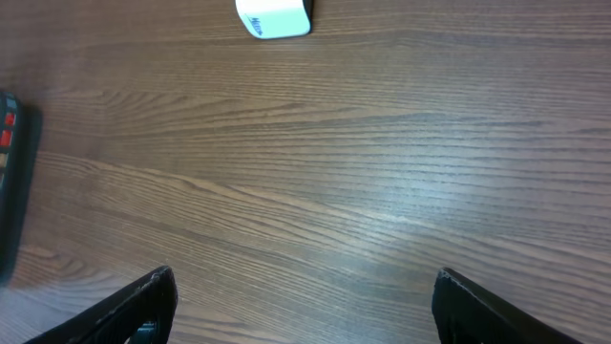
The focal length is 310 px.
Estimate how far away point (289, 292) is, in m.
0.369
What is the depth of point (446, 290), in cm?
8.6
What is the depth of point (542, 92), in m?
0.315
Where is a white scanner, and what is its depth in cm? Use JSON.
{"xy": [274, 18], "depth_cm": 39.3}
